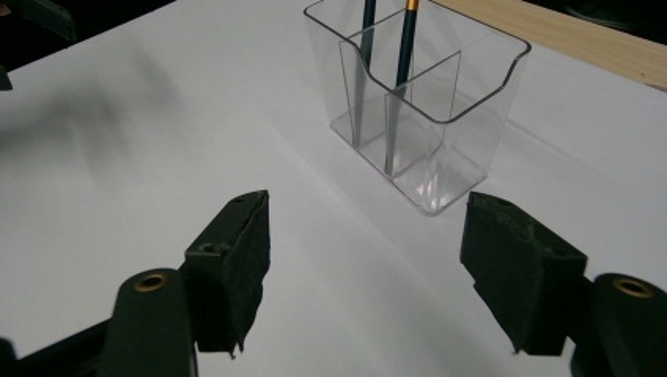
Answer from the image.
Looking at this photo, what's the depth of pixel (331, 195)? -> 258 mm
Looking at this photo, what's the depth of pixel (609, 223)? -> 212 mm
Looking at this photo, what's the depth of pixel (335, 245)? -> 232 mm
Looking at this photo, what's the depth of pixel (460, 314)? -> 193 mm
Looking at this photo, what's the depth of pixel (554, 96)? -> 286 mm
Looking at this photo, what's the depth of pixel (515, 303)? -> 76 mm
